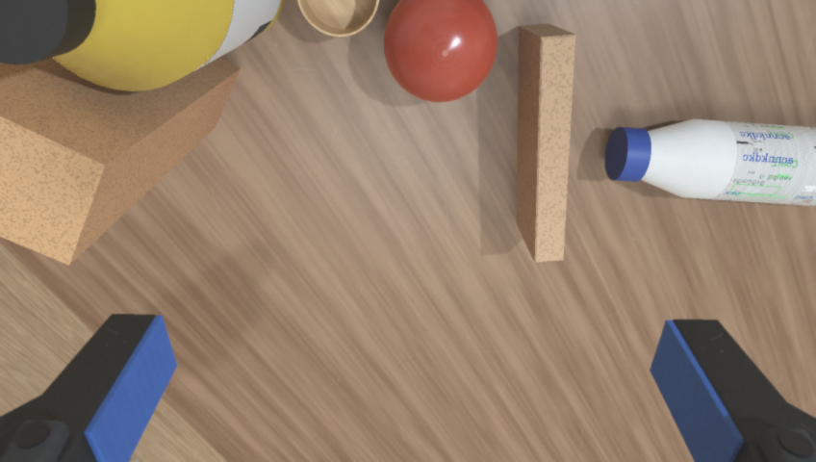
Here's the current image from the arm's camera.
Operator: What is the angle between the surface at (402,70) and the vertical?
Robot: 39 degrees.
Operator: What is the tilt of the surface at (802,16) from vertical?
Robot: 90 degrees.
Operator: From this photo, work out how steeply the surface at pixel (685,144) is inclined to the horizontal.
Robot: 44 degrees.
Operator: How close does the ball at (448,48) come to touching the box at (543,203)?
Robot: 17 mm.
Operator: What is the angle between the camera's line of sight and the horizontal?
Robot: 64 degrees.
